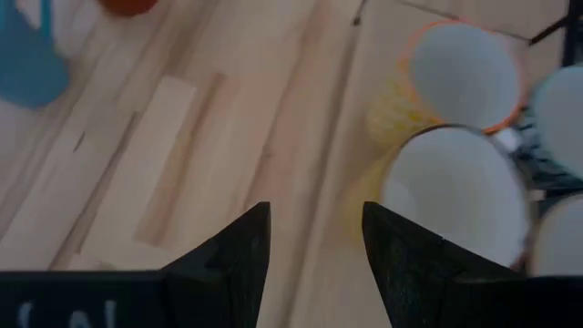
Aiming the end effector at the blue mug at (33, 66) requires, in the camera image, a move up.
Depth-wise, along the approach, the blue mug at (33, 66) lies in front of the fingers by 0.188 meters.
Measured left/right from the fingertips, the blue mug at (33, 66) sits 0.251 meters to the left.
